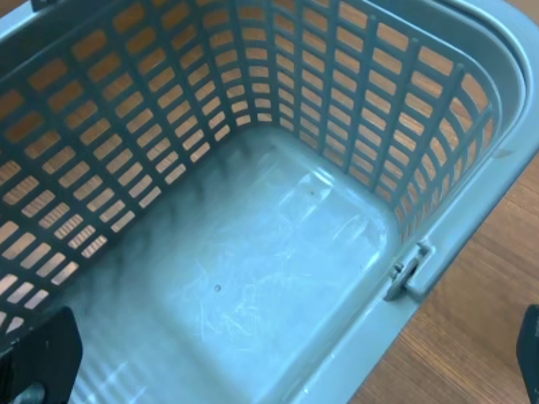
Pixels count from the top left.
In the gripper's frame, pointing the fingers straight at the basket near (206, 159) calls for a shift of 10.7 cm left and 12.9 cm down.
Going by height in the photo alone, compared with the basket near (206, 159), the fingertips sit lower.
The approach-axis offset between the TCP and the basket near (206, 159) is 38.2 cm.
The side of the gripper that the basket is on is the left.
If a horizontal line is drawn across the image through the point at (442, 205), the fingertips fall below it.
